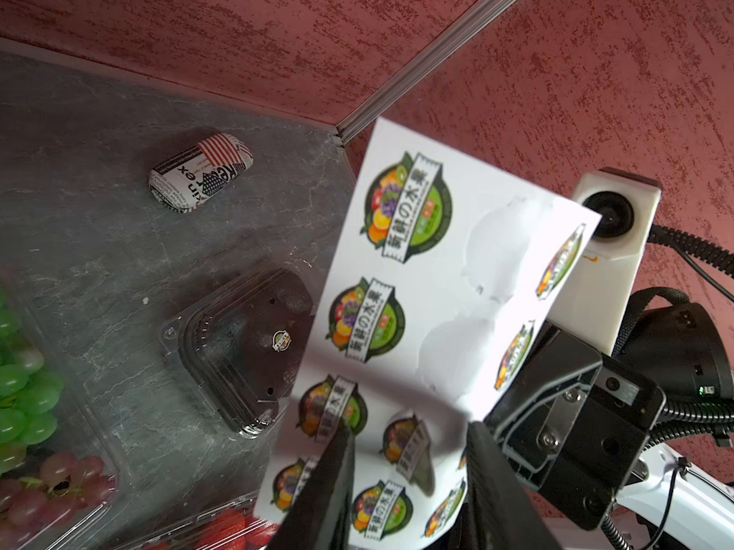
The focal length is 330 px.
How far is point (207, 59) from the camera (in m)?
0.51
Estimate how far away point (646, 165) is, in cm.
58.9
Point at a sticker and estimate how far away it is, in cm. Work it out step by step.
Pixel: (409, 196)
Endpoints: (370, 241), (442, 180)
Size in pixels = sqrt((442 - 370)^2 + (241 - 180)^2) = 94 px
Real size: about 2.2 cm
Distance from the camera = focal length * real size / size in pixels = 330 * 2.2 / 94 = 7.7 cm
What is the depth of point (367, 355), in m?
0.09
